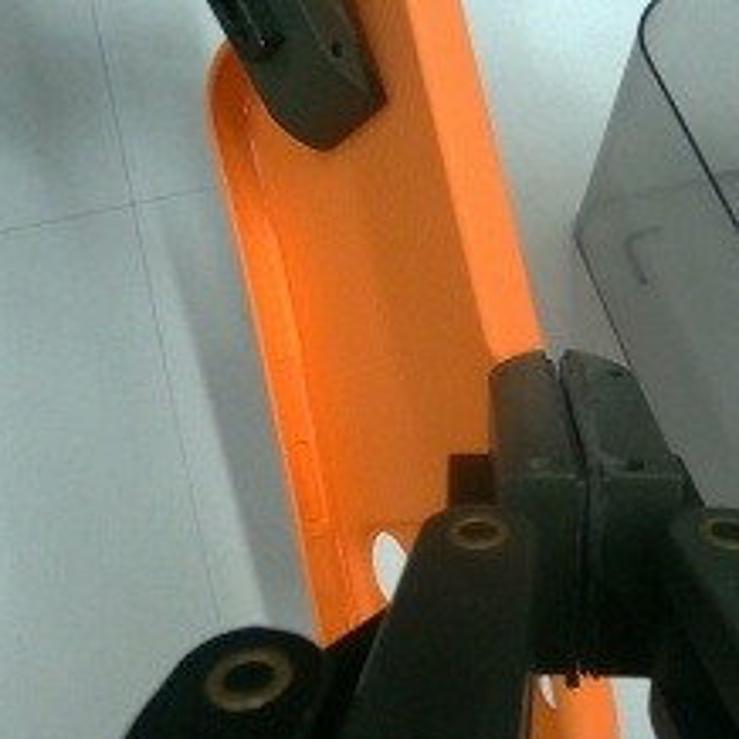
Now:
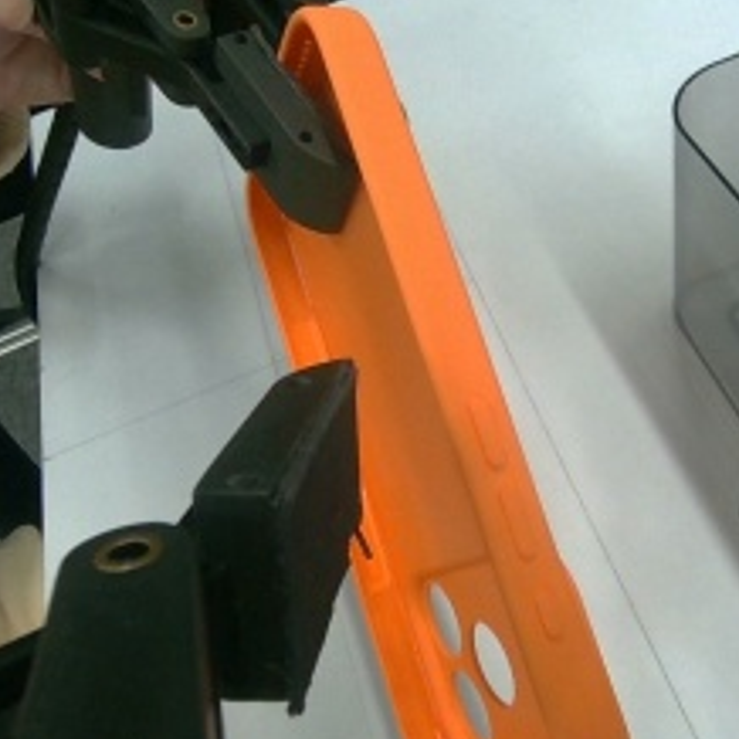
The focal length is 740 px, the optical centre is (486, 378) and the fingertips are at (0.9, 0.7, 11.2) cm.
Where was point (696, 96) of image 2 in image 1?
[663, 15]
